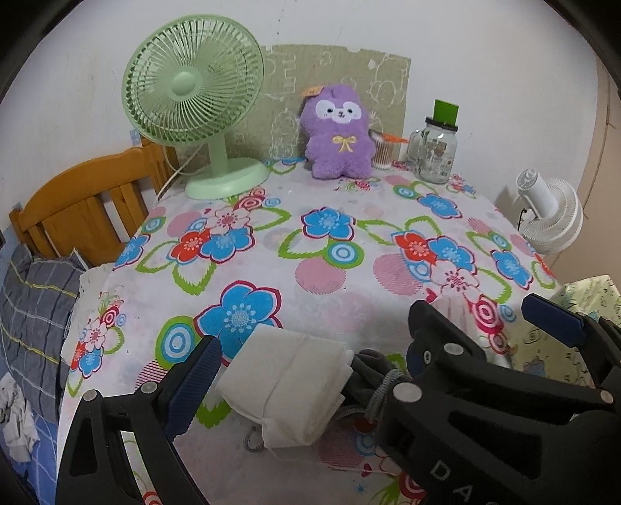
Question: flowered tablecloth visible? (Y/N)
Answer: Y

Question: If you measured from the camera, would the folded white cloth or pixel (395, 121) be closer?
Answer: Looks like the folded white cloth.

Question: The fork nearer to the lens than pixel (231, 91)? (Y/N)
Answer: I can't find the fork in this picture.

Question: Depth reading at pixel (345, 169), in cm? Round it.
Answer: The depth is 42 cm.

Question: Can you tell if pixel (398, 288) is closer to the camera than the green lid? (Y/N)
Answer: Y

